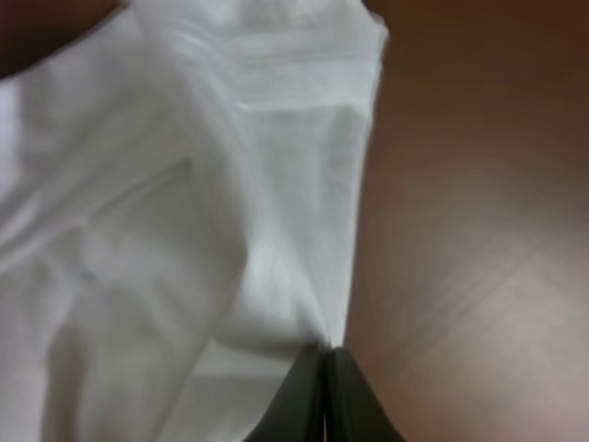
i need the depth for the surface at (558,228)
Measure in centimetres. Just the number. 22.1
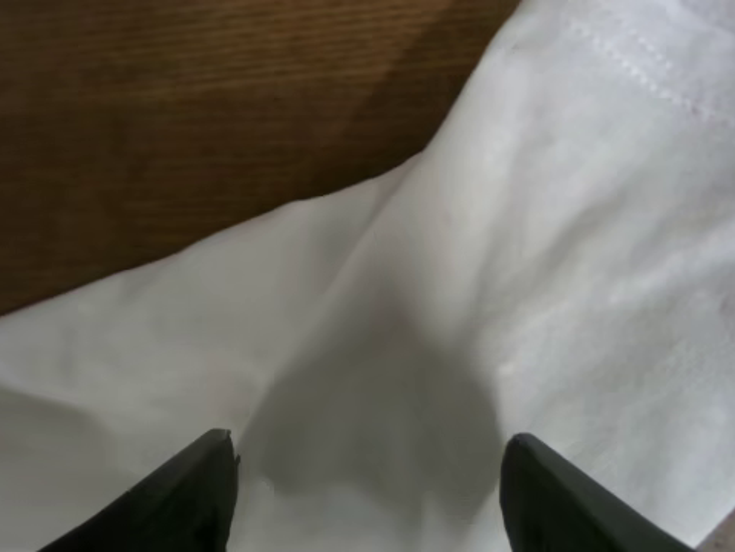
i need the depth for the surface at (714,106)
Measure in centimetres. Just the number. 11.4
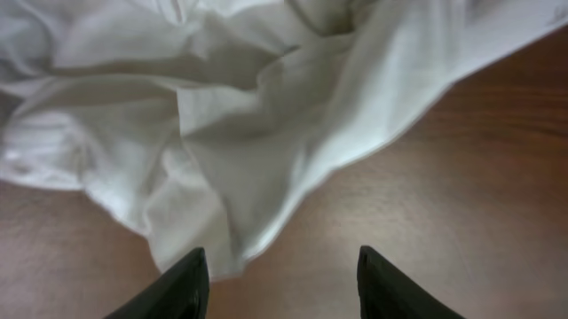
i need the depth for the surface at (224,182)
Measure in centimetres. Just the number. 13.7
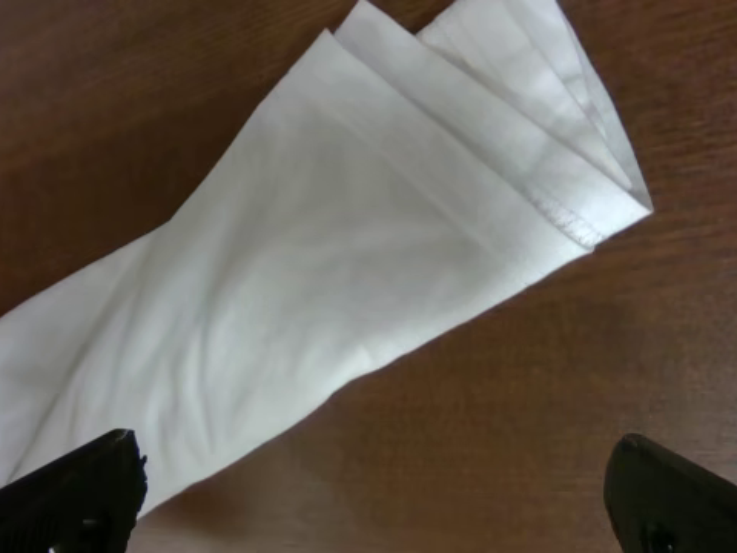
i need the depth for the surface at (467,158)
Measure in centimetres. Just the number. 17.3
